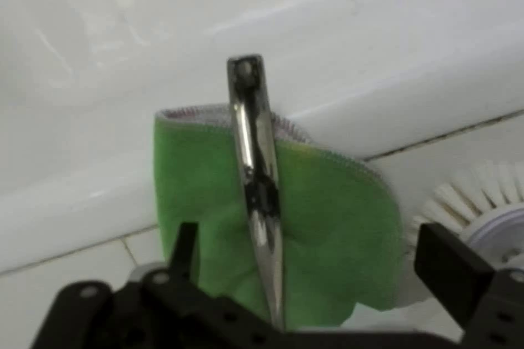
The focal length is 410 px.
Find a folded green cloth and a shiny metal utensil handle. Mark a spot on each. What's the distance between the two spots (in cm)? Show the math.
Folded green cloth: at (335, 228), depth ≈ 18.3 cm
Shiny metal utensil handle: at (258, 151), depth ≈ 16.3 cm
Offset in the image plane ≈ 4.9 cm
Depth offset = 18.3 − 16.3 = 2.0 cm
Total distance = √(offset in the image plane² + depth offset²) = √(4.9² + 2.0²) = 5.3 cm
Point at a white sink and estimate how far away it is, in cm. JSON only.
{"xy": [13, 128], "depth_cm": 19.1}
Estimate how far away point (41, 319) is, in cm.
21.4
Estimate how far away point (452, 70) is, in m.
0.164
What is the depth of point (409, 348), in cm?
9.0
